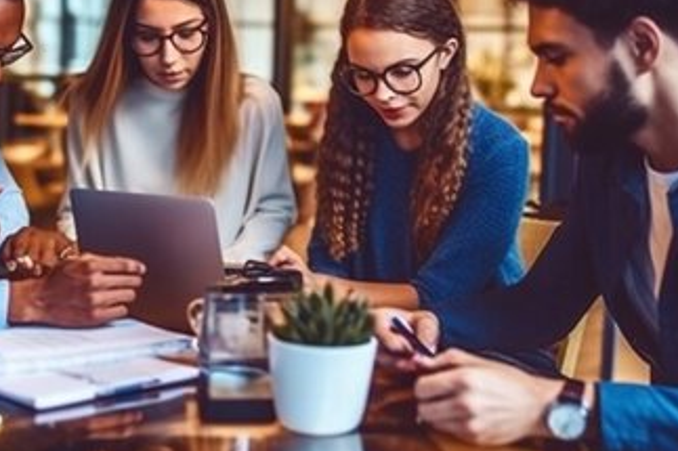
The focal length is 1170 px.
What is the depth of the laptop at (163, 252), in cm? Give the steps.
Edges: (78, 248), (221, 248)
True size ≈ 21.6 cm
Size in the image = 221 − 78 = 143 px
Depth = focal length × true size ÷ size in the image = 1170 × 21.6 ÷ 143 = 176.7 cm
